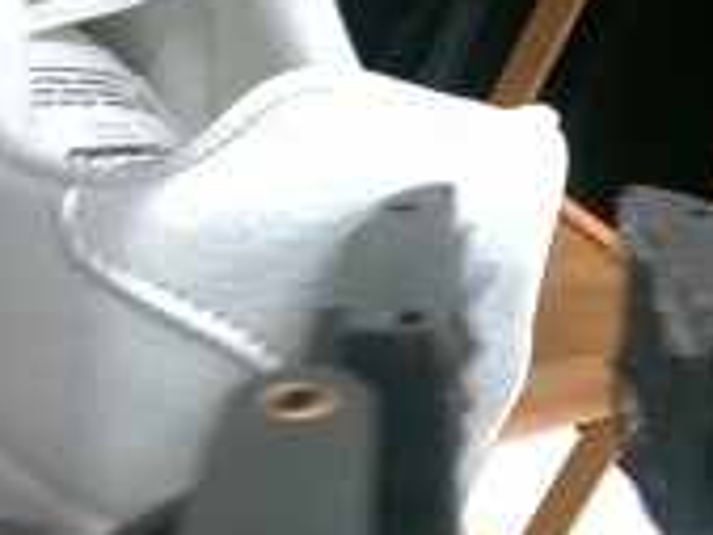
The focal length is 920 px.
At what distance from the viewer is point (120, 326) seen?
0.112 meters

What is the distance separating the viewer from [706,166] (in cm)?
123.1

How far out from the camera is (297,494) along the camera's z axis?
6.6cm

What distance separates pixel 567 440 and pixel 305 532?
58.0cm

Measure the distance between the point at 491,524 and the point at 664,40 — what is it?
96.8 centimetres

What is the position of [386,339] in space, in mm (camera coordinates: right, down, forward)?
(3, 7, 85)

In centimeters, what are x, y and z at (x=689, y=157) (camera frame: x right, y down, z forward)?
(47.3, -15.6, 124.9)

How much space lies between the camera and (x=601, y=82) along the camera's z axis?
1.351m

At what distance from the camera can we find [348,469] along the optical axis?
2.69 inches

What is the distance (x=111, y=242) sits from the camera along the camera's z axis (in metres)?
0.125

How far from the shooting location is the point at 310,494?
0.066m

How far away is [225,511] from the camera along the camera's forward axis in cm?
6.5

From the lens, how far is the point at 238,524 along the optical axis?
2.51 inches

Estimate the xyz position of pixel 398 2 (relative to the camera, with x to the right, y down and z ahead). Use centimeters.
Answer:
(7.3, -42.9, 149.0)
